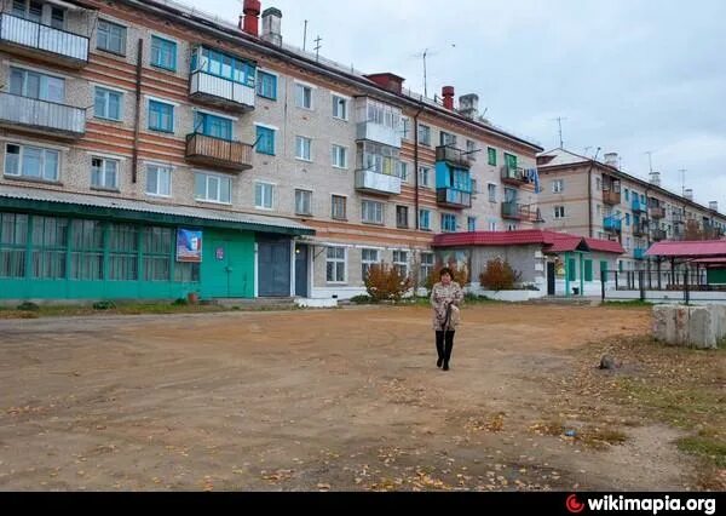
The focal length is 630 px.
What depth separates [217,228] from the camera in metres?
28.2

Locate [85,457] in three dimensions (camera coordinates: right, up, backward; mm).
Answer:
(-2281, -1635, -5211)

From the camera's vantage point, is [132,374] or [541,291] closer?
[132,374]

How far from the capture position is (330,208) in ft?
116

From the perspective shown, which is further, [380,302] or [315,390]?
[380,302]

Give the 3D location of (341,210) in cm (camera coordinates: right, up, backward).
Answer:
(-121, 272, -3612)

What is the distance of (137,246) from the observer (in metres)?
26.0

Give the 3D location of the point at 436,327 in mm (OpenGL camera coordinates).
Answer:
(1192, -1133, -10336)

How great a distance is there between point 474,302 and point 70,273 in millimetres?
21598

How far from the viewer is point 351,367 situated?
10.5 m

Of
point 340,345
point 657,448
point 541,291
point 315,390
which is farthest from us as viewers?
point 541,291

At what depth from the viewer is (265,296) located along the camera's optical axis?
31188 millimetres

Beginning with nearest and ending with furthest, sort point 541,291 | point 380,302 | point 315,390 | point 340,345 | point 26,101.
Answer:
point 315,390, point 340,345, point 26,101, point 380,302, point 541,291

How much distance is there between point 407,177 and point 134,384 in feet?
110

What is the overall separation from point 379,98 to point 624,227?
3789 cm

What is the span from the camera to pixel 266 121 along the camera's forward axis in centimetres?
3172

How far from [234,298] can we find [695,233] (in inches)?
2346

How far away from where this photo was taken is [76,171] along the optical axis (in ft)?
80.6

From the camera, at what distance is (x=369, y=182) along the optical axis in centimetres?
3681

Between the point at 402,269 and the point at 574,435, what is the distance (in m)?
33.1

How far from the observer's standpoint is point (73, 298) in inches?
940

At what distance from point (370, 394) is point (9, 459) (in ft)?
14.0

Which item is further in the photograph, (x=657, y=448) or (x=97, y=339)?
(x=97, y=339)
